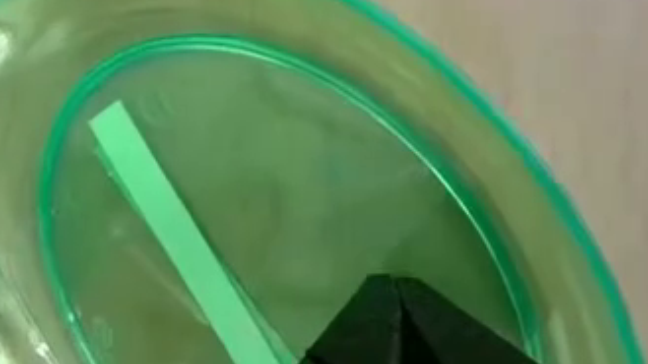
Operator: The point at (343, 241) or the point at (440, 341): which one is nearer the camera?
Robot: point at (440, 341)
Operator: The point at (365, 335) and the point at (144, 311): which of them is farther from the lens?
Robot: point at (144, 311)
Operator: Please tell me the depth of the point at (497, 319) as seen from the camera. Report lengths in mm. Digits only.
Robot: 112
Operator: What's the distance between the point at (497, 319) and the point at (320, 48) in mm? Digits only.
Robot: 57
